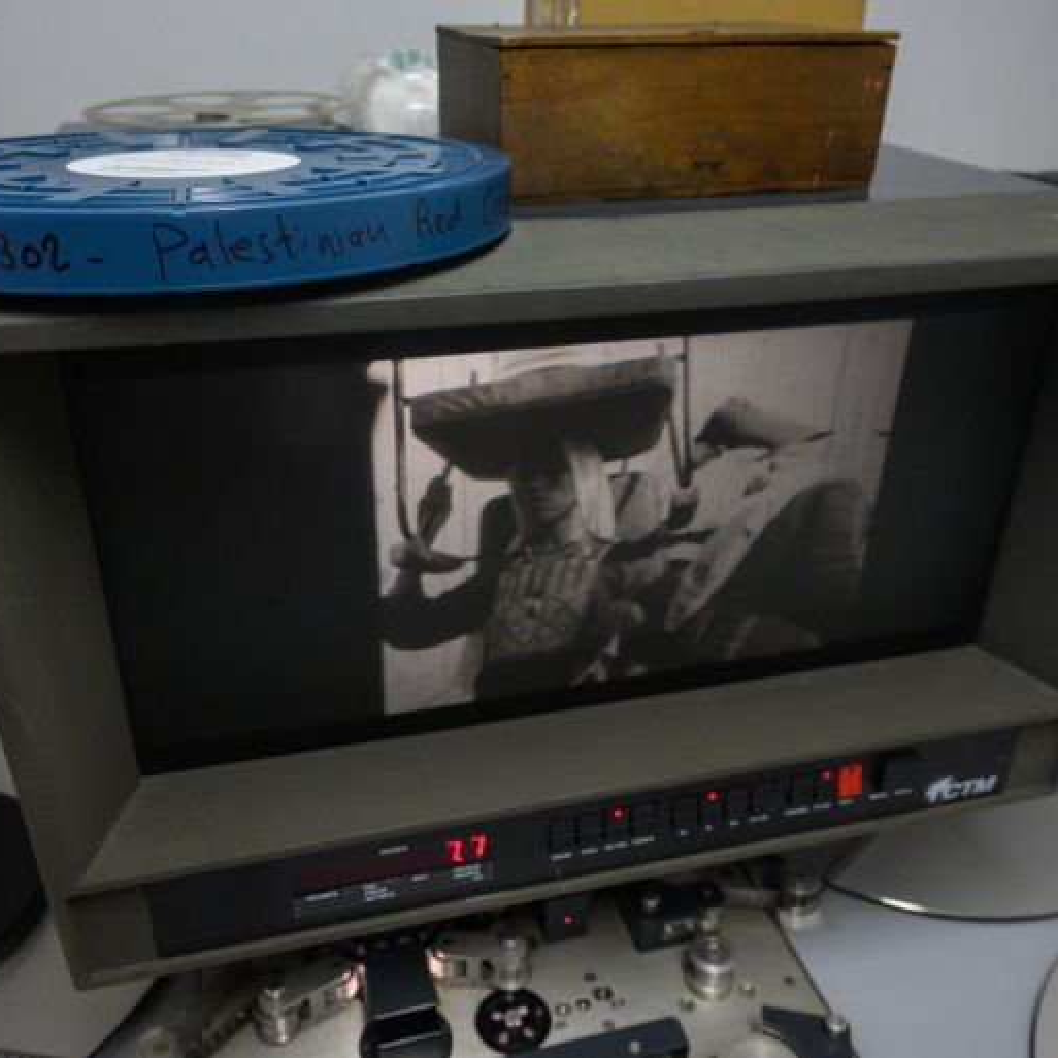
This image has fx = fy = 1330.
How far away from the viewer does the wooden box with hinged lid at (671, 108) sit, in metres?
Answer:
0.622 m
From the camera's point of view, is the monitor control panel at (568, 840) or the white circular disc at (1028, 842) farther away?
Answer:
The white circular disc
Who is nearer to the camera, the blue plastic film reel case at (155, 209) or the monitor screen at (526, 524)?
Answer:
The blue plastic film reel case
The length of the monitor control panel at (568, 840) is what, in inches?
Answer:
17.2 in
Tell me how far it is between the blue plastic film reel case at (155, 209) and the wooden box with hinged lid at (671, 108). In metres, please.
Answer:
0.270 m
